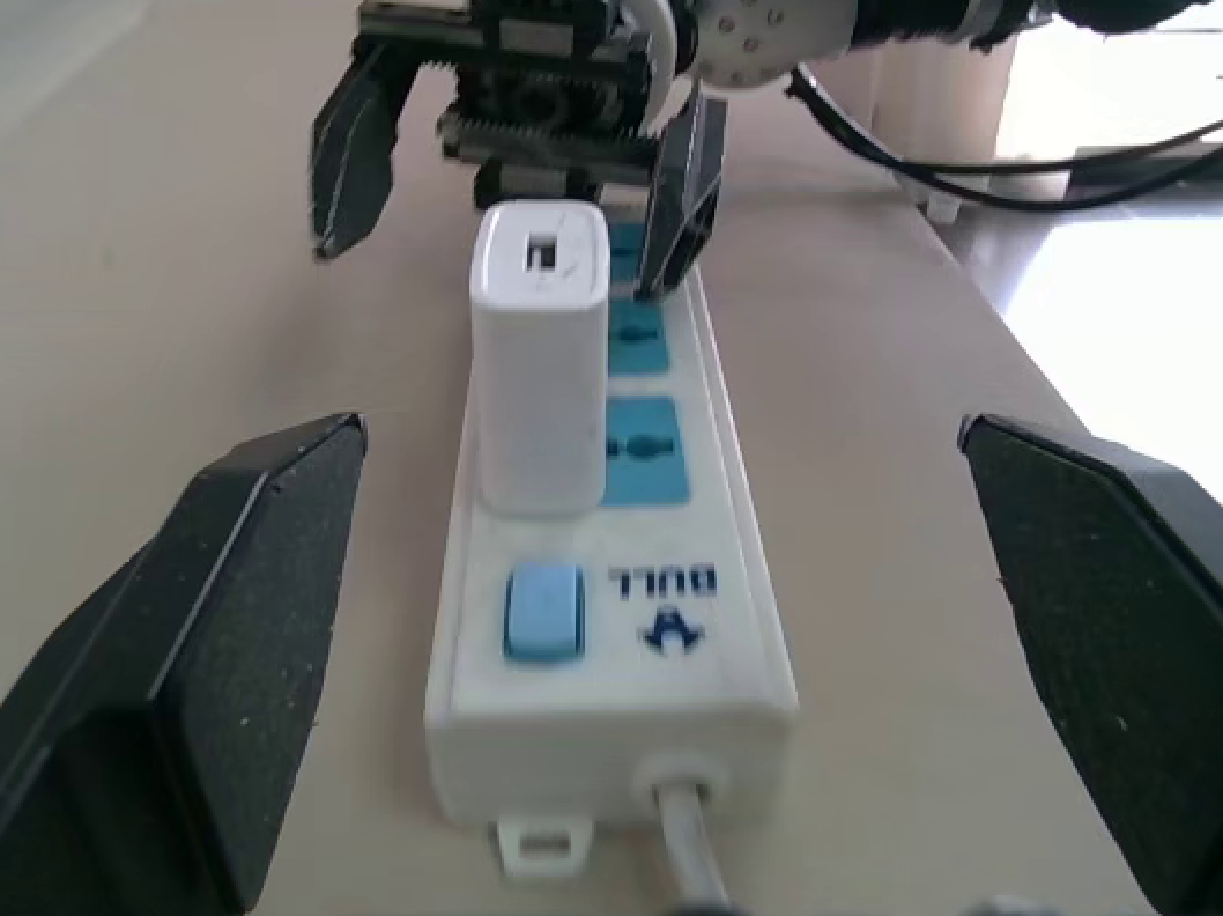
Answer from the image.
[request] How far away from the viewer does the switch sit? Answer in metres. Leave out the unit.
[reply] 0.150
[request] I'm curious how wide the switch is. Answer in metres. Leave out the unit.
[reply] 0.013
